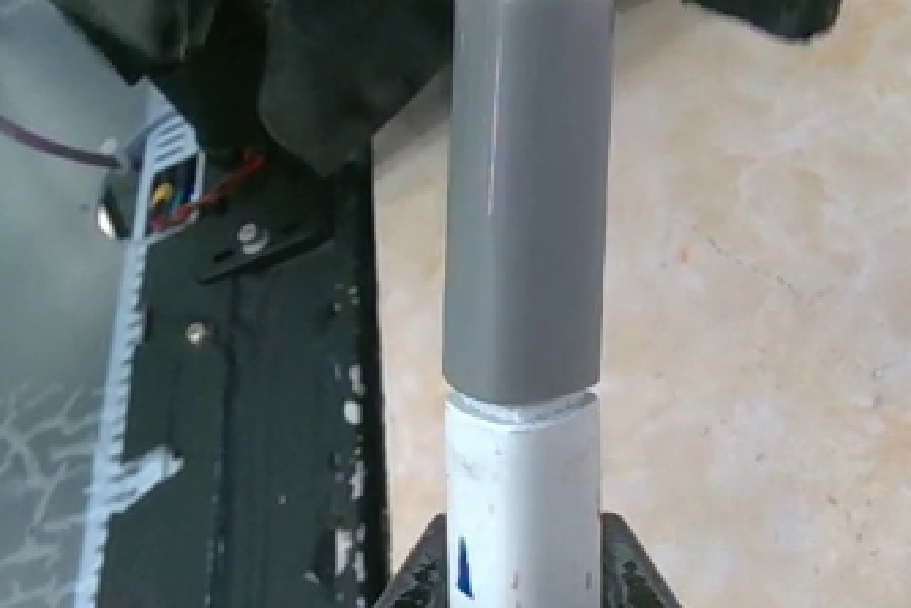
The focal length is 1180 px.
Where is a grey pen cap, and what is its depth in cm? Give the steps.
Position in the image: (533, 28)
Edge pixels: (447, 191), (605, 198)
Apparent size = sqrt((605 - 447)^2 + (198 - 191)^2) = 158 px
Real size: about 1.1 cm
Depth = focal length * real size / apparent size = 1180 * 1.1 / 158 = 8.2 cm
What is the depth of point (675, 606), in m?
0.111
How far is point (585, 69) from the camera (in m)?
0.083
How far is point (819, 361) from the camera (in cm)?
38.4
